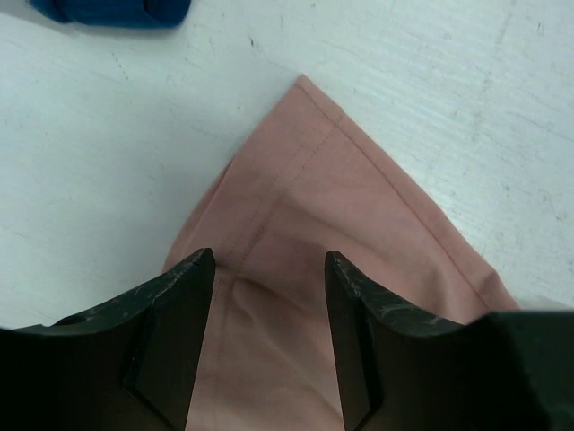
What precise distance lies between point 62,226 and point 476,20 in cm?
21.0

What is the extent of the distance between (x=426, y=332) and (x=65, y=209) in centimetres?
16.2

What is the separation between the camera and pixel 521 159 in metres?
0.16

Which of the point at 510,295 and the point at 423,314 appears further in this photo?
the point at 510,295

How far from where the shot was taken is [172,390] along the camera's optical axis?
96 mm

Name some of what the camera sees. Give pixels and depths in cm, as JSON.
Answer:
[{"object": "flat cloth", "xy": [359, 206], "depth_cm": 16.2}]

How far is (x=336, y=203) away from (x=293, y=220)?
0.070 feet

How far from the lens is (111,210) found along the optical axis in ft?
0.53

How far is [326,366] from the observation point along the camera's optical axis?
0.554ft

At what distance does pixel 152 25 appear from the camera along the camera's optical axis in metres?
0.14

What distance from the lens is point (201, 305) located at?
12.9 centimetres

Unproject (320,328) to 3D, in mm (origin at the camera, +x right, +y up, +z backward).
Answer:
(19, -52, -168)

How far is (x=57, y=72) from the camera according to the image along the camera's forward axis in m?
0.16

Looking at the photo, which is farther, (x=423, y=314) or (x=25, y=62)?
(x=25, y=62)

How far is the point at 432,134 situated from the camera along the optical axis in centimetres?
16.0

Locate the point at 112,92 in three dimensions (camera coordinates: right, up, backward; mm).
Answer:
(-75, 57, -157)

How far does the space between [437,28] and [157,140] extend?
135mm
